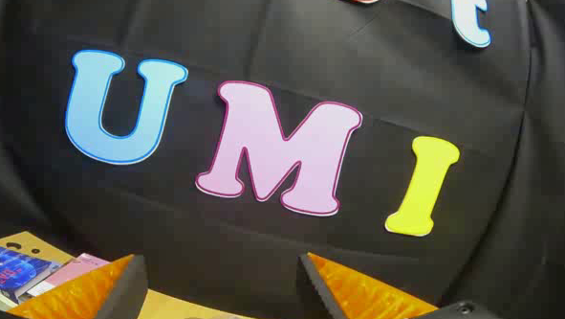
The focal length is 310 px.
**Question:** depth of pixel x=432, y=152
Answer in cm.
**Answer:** 75.3 cm

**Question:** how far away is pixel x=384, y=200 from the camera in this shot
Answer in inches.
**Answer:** 29.9 in

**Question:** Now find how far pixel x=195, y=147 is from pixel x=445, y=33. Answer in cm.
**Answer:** 75.9 cm

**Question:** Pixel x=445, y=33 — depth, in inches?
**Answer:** 28.2 in

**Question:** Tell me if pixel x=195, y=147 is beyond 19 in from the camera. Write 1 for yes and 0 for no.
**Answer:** 1

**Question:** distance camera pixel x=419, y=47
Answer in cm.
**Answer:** 72.1 cm

